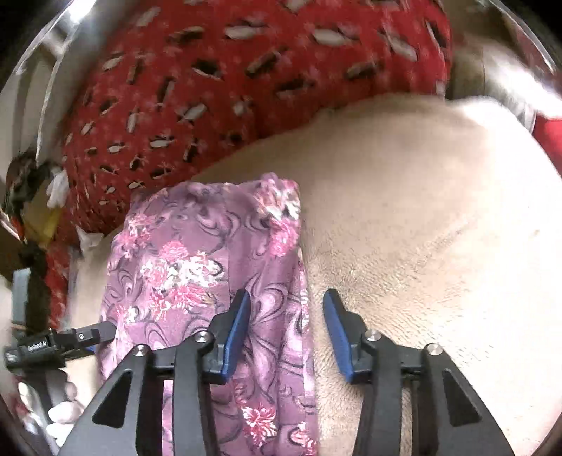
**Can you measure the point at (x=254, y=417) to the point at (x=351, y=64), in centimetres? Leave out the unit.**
30.6

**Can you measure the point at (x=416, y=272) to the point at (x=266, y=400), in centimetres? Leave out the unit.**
9.7

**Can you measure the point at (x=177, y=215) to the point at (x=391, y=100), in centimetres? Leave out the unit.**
23.1

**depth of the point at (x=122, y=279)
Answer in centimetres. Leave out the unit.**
15.8

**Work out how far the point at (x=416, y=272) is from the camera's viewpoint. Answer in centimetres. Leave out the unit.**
9.2

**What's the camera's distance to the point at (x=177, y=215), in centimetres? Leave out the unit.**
15.9

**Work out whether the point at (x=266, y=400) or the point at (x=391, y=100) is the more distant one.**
point at (x=391, y=100)

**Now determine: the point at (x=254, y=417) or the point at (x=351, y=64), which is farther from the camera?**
point at (x=351, y=64)

